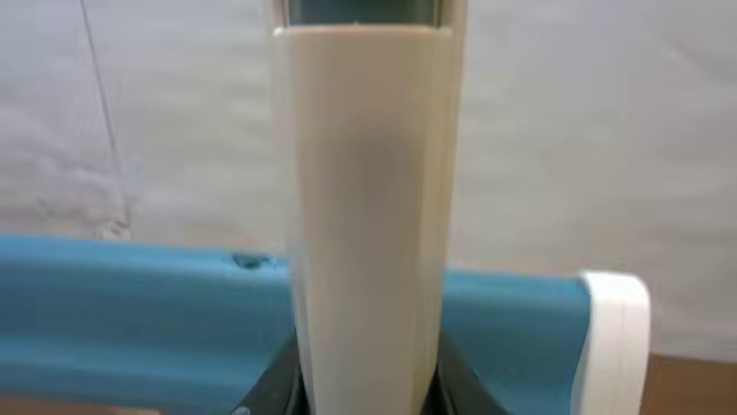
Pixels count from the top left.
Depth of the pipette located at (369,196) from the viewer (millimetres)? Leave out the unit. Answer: 53
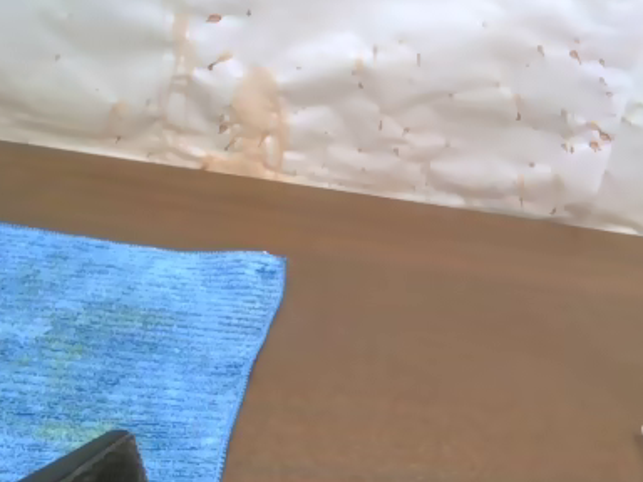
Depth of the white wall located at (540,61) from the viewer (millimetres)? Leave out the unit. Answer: 544
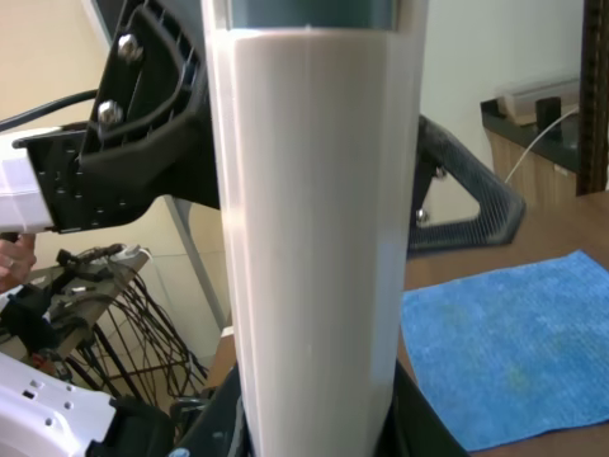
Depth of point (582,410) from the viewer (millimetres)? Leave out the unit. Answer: 419
